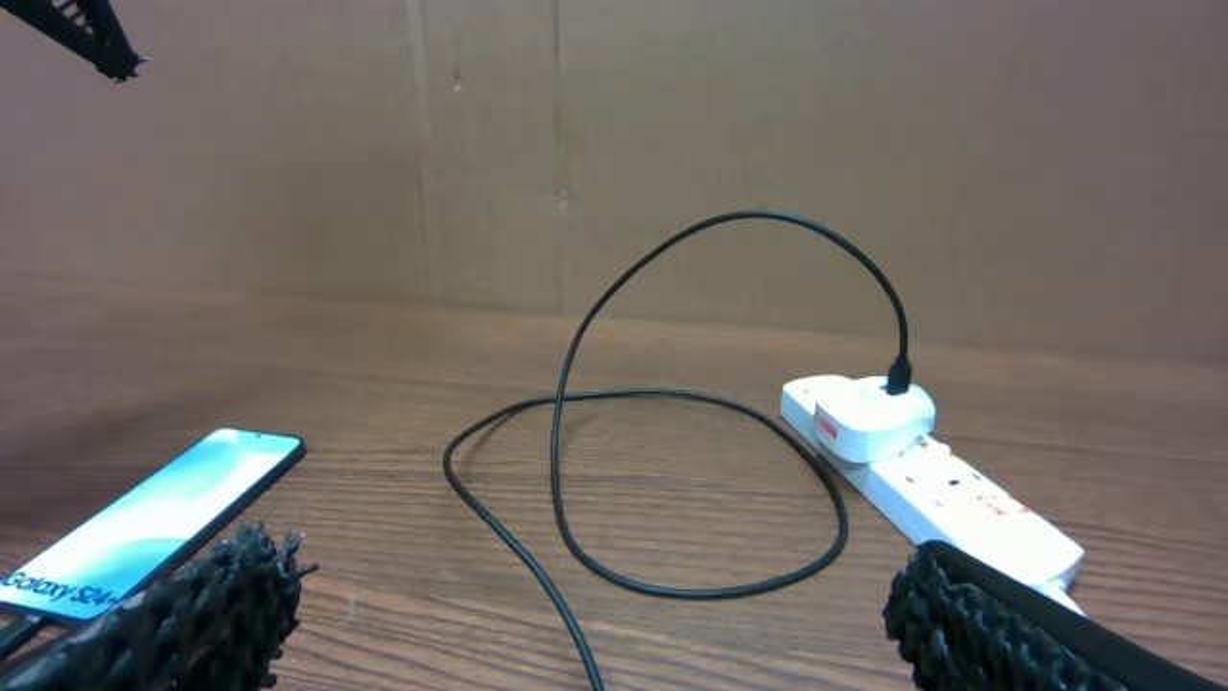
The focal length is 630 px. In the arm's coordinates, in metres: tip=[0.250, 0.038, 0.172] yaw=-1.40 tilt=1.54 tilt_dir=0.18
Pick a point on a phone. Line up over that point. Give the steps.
Phone: at (135, 544)
Spot straight below the gripper: below the image
Error right in the image ≈ -0.264 m
Error up in the image ≈ 0.185 m
Image right, in the arm's axes = (cos(yaw), sin(yaw)) = (cos(-1.40), sin(-1.40)) = (0.170, -0.985)
Image up, in the arm's axes = (-sin(yaw), cos(yaw)) = (0.985, 0.170)
Move = error right * image right + error up * image up = -0.264 * (0.170, -0.985) + 0.185 * (0.985, 0.170) = (0.137, 0.291) m
New position = tip + move = (0.250, 0.038) + (0.137, 0.291) = (0.387, 0.329) m
Length of the move = sqrt(0.137^2 + 0.291^2) = 0.322 m
Lined up before moving (within 0.02 m)? 0.322 >= 0.02, so no
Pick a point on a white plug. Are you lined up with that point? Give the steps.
White plug: at (868, 428)
Spot straight below the gripper: below the image
Error right in the image ≈ 0.152 m
Error up in the image ≈ 0.241 m
Image right, in the arm's axes = (cos(yaw), sin(yaw)) = (cos(-1.40), sin(-1.40)) = (0.170, -0.985)
Image up, in the arm's axes = (-sin(yaw), cos(yaw)) = (0.985, 0.170)
Move = error right * image right + error up * image up = 0.152 * (0.170, -0.985) + 0.241 * (0.985, 0.170) = (0.263, -0.109) m
New position = tip + move = (0.250, 0.038) + (0.263, -0.109) = (0.513, -0.071) m
Length of the move = sqrt(0.263^2 + (-0.109)^2) = 0.285 m
Lined up (within 0.02 m)? 0.285 >= 0.02, so no
